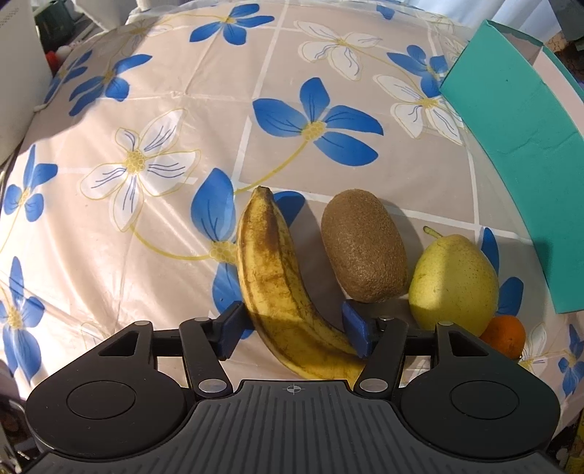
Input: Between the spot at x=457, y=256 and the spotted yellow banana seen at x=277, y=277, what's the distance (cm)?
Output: approximately 10.3 cm
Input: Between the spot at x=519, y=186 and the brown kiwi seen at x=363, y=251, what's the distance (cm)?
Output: approximately 19.6 cm
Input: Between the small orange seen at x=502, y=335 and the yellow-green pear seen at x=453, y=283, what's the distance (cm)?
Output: approximately 7.1 cm
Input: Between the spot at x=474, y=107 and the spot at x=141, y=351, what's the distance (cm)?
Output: approximately 31.3 cm
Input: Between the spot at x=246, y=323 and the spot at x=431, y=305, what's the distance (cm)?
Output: approximately 10.3 cm
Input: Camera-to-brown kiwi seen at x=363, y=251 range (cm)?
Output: approximately 14.5 cm
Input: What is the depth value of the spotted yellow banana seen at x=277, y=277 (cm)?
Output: approximately 14.0 cm
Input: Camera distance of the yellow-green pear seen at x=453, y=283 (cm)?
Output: approximately 13.1 cm
